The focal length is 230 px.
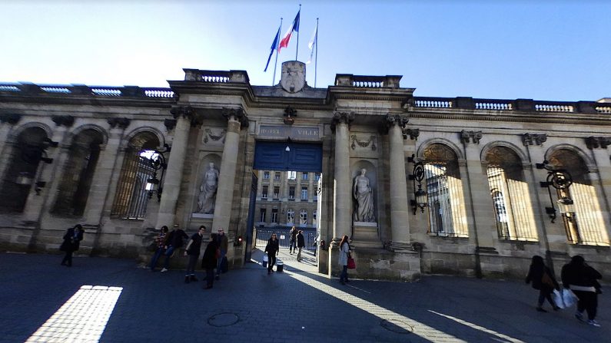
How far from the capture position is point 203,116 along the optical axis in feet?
40.8

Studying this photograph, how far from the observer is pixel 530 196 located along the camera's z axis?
12570 mm

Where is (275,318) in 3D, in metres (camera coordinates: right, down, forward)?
(-0.66, 3.24, 5.04)

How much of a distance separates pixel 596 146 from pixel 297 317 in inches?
762

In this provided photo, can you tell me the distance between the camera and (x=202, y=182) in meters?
12.0

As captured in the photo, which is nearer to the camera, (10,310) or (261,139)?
(10,310)

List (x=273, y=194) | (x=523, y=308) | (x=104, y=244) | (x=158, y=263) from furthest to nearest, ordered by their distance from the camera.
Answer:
1. (x=273, y=194)
2. (x=104, y=244)
3. (x=158, y=263)
4. (x=523, y=308)

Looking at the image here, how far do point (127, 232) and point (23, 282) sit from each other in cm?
577

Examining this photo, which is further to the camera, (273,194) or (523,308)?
(273,194)

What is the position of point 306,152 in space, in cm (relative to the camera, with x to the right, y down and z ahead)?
(4, -108, 1281)

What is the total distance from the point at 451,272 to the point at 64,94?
2464 centimetres

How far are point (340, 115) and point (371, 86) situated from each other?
235cm

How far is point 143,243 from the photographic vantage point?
10234 mm

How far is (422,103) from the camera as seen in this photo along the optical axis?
14.1 metres

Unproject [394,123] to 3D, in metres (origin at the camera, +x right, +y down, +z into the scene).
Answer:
(4.50, -2.40, 11.51)

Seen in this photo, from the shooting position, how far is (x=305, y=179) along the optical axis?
41281mm

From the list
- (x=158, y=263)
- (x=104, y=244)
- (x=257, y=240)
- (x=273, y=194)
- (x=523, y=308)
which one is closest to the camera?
(x=523, y=308)

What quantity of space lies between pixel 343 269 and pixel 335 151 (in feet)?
18.1

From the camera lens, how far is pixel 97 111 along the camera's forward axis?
14.4m

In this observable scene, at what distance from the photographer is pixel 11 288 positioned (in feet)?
20.2

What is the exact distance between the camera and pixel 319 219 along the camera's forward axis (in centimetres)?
1291

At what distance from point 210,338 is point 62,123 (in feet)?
58.4

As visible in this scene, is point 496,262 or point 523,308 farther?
point 496,262
